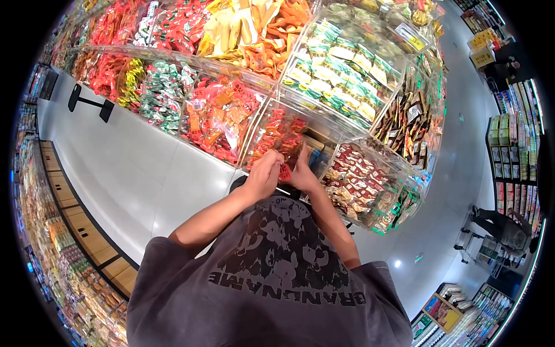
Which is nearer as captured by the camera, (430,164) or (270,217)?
(270,217)

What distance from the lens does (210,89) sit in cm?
46.9

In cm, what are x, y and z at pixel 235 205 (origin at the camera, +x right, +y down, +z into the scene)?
(-10.7, 7.3, 39.8)

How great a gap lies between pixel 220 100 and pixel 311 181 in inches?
13.55

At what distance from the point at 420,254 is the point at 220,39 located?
2.92 metres

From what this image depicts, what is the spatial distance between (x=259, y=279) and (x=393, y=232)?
2078mm

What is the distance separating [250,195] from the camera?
1.313 ft

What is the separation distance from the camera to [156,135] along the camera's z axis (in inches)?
53.64

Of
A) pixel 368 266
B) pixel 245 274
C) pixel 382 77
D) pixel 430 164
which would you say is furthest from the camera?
pixel 430 164

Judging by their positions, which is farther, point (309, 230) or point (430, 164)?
point (430, 164)

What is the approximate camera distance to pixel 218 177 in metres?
1.49

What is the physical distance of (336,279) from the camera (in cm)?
22.9

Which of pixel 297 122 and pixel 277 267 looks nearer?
pixel 277 267

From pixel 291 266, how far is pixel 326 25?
0.54 meters

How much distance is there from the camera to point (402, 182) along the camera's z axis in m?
0.52

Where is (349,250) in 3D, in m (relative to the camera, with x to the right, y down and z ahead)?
(0.163, 0.185, 0.373)

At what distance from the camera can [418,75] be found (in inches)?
14.51

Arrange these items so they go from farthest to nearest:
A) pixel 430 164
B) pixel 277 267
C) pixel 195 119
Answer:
1. pixel 430 164
2. pixel 195 119
3. pixel 277 267

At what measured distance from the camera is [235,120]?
0.46 m

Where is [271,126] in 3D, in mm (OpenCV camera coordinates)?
(-30, -140, 509)

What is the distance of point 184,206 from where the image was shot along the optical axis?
4.629ft

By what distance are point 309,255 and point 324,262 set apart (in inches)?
1.22

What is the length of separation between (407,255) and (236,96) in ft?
8.38
